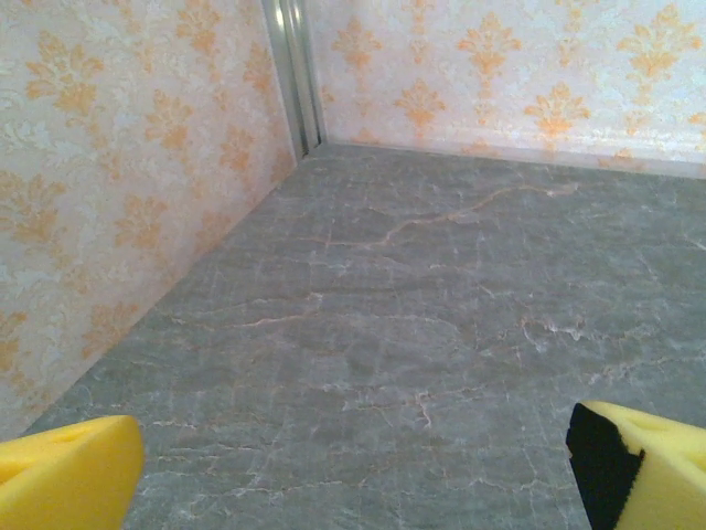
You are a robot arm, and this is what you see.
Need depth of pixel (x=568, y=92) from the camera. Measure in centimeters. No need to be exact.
42 cm
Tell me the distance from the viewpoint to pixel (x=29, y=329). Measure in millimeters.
306 mm
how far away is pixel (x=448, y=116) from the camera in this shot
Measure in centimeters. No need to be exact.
48 cm
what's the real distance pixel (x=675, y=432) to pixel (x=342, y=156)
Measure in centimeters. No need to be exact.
45 cm
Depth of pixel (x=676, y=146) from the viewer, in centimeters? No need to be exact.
41 cm
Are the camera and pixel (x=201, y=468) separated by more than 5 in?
yes
